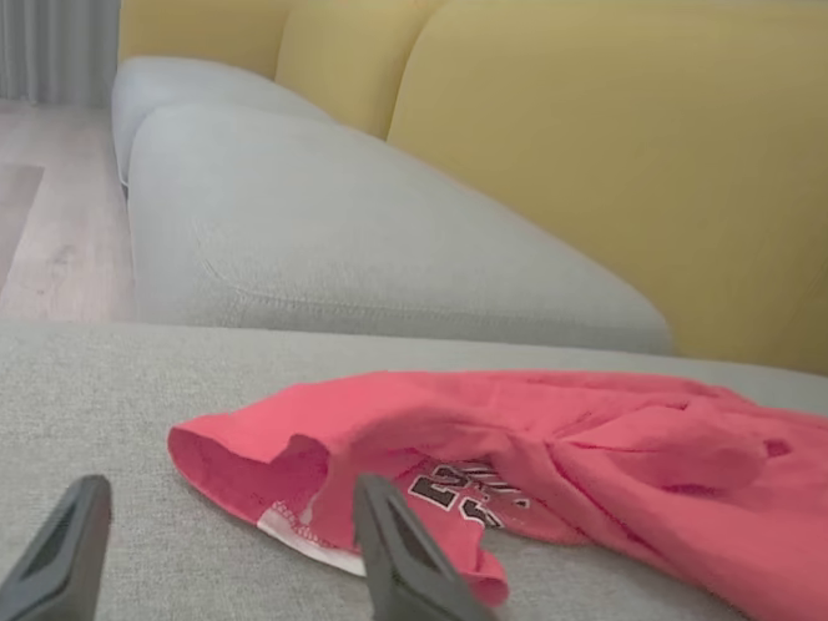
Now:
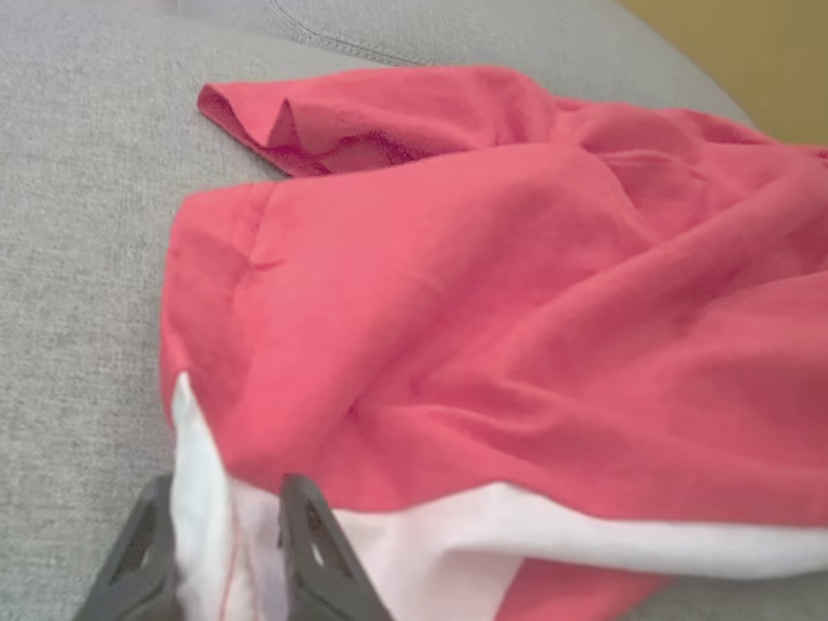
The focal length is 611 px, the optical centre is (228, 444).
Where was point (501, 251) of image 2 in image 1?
hidden
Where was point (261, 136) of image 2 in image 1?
[202, 484]
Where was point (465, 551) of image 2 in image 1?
out of view
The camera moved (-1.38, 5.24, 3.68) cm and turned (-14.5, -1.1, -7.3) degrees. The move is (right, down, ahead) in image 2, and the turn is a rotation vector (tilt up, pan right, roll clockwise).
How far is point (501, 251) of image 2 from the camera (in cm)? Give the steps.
In image 1: hidden, so can't triangulate
Estimated depth ≈ 14.3 cm
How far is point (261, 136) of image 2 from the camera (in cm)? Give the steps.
In image 1: (202, 484)
Lens distortion: small
Corrected for the turn = (202, 484) rotated by (14.5, 1.1, 7.3) degrees = (218, 325)
Parallax in y = 325 − 136 = 189 px
Pixels from centre = 325 − 444 = -119 px
Depth = (focal length × move down − pixels from centre × move ahead) / parallax = (611 × 5.24 − (-119) × 3.68) / 189 = (3201.64 − (-437.92)) / 189 = 3639.56 / 189 = 19.3 cm
